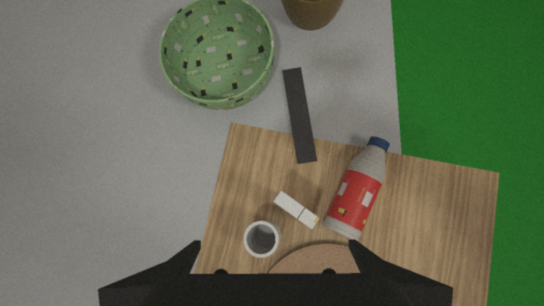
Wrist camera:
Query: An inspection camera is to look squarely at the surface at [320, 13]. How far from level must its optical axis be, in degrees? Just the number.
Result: 4
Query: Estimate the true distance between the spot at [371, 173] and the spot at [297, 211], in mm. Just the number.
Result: 132
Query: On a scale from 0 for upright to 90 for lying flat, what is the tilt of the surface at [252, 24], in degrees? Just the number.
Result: 12
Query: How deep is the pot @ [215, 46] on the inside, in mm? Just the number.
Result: 71
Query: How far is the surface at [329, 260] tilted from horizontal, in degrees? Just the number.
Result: 11
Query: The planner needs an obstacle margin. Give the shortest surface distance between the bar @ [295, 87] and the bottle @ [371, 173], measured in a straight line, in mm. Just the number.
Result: 48
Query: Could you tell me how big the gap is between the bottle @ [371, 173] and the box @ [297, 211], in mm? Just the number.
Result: 14
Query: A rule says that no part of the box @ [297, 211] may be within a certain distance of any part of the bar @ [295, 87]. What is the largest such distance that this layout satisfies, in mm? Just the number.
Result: 53
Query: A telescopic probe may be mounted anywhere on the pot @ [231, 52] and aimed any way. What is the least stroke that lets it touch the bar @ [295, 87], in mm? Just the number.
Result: 21
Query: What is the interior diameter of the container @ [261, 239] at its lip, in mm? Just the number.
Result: 38
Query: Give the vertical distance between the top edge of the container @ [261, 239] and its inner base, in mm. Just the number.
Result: 73
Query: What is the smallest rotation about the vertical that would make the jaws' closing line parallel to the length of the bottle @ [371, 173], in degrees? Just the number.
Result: 64
